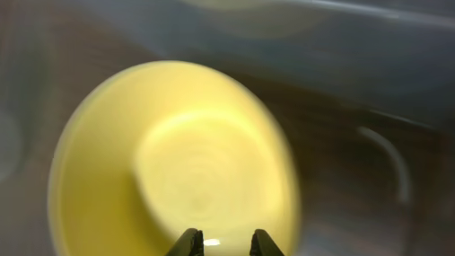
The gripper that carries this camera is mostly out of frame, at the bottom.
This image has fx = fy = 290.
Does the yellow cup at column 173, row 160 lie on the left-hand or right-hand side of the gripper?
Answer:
Left.
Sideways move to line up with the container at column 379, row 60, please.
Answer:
74 millimetres right.
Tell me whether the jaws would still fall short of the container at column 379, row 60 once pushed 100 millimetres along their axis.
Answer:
Nope.
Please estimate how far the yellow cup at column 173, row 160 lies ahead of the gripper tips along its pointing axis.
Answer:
Roughly 62 millimetres.
